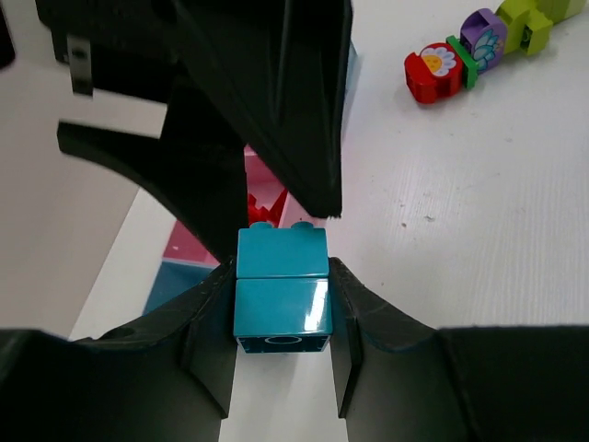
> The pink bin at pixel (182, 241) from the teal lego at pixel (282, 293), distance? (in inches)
approximately 15.1 inches
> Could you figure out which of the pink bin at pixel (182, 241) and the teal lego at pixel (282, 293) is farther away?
the pink bin
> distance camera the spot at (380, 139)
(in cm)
approximately 46.2 centimeters
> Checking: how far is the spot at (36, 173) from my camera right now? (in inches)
approximately 20.0 inches
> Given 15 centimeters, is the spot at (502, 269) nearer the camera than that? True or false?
false
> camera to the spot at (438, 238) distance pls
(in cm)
approximately 37.7 centimeters
